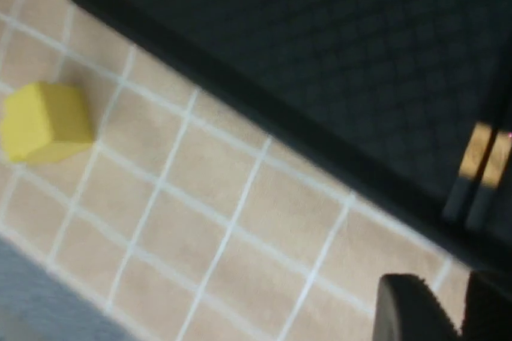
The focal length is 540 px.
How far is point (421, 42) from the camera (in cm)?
23.6
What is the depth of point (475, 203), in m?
0.227
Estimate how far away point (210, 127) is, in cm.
28.6
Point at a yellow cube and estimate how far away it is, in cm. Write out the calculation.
Pixel: (46, 131)
Edges: (36, 82), (52, 162)
Span in pixels = √((52 − 36)² + (162 − 82)²) = 82 px
True span ≈ 4.7 cm
Depth = focal length × true span / span in pixels = 540 × 4.7 / 82 = 31.0 cm
